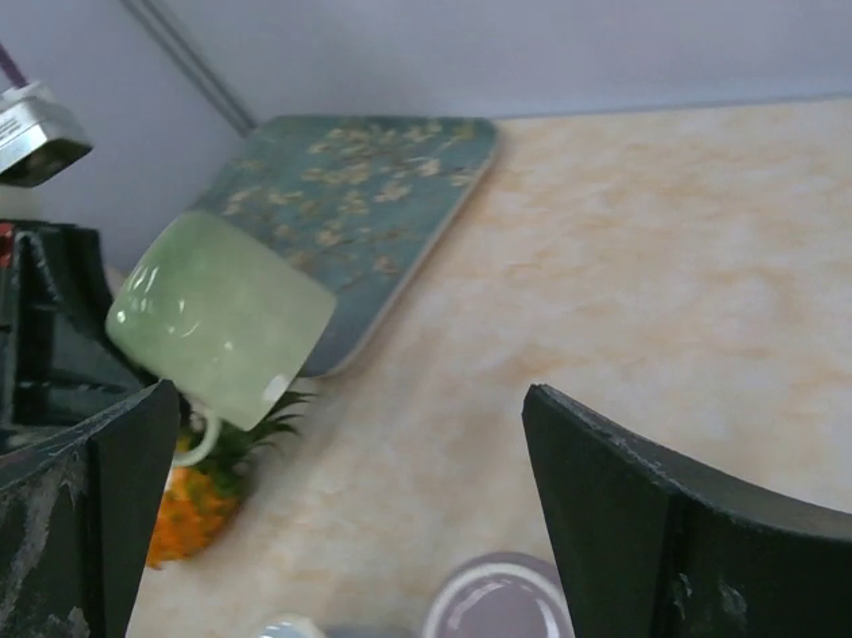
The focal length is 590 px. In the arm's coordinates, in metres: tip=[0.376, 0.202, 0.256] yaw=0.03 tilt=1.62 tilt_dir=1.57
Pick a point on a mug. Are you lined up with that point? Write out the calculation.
Mug: pixel (217, 321)
Spot straight below the gripper: (596, 634)
Offset right in the image ≈ -0.091 m
Offset up in the image ≈ 0.096 m
Image right, in the arm's axes = (cos(yaw), sin(yaw)) = (cos(0.03), sin(0.03)) = (1.000, 0.030)
Image up, in the arm's axes = (-sin(yaw), cos(yaw)) = (-0.030, 1.000)
Move = offset right * image right + offset up * image up = -0.091 * (1.000, 0.030) + 0.096 * (-0.030, 1.000) = (-0.094, 0.093) m
New position = tip + move = (0.376, 0.202) + (-0.094, 0.093) = (0.282, 0.295) m
Length of the move = sqrt((-0.094)^2 + 0.093^2) = 0.132 m
Lined up (within 0.02 m)? 0.132 >= 0.02, so no
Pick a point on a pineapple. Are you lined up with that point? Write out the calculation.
Pineapple: pixel (208, 485)
Spot straight below the gripper: (596, 634)
Offset right in the image ≈ -0.235 m
Offset up in the image ≈ 0.120 m
Image right, in the arm's axes = (cos(yaw), sin(yaw)) = (cos(0.03), sin(0.03)) = (1.000, 0.030)
Image up, in the arm's axes = (-sin(yaw), cos(yaw)) = (-0.030, 1.000)
Move = offset right * image right + offset up * image up = -0.235 * (1.000, 0.030) + 0.120 * (-0.030, 1.000) = (-0.239, 0.113) m
New position = tip + move = (0.376, 0.202) + (-0.239, 0.113) = (0.137, 0.315) m
Length of the move = sqrt((-0.239)^2 + 0.113^2) = 0.264 m
Lined up (within 0.02 m)? 0.264 >= 0.02, so no
